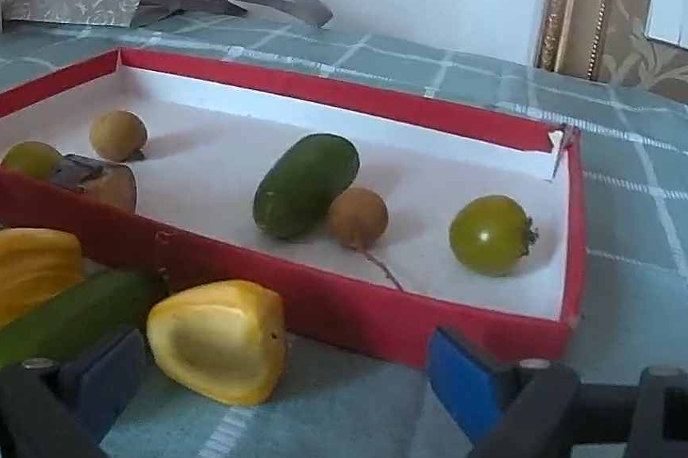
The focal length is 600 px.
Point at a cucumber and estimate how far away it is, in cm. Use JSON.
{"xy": [305, 187], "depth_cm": 26.4}
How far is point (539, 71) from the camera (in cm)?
60.1
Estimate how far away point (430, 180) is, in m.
0.323
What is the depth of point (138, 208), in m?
0.282
